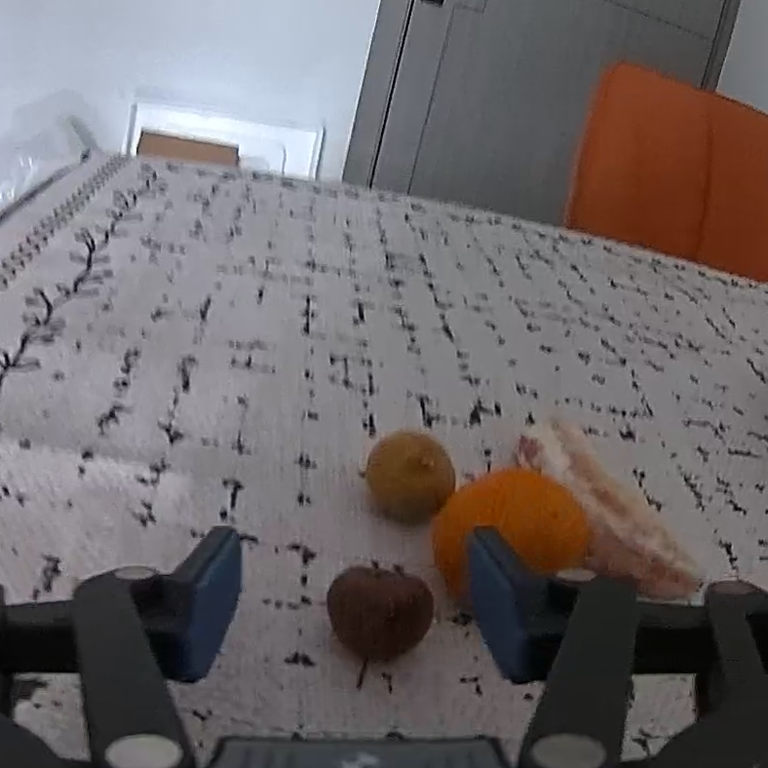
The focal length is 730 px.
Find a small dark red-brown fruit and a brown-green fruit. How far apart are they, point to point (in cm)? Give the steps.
Small dark red-brown fruit: at (377, 609), depth ≈ 16.4 cm
Brown-green fruit: at (408, 475), depth ≈ 21.4 cm
Gap across the image ≈ 2.7 cm
Depth gap = 21.4 - 16.4 = 5.0 cm
Distance = √(gap across the image² + depth gap²) = √(2.7² + 5.0²) = 5.7 cm
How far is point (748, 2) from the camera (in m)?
1.468
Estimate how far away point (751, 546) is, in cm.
24.1
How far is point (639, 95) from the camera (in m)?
0.759
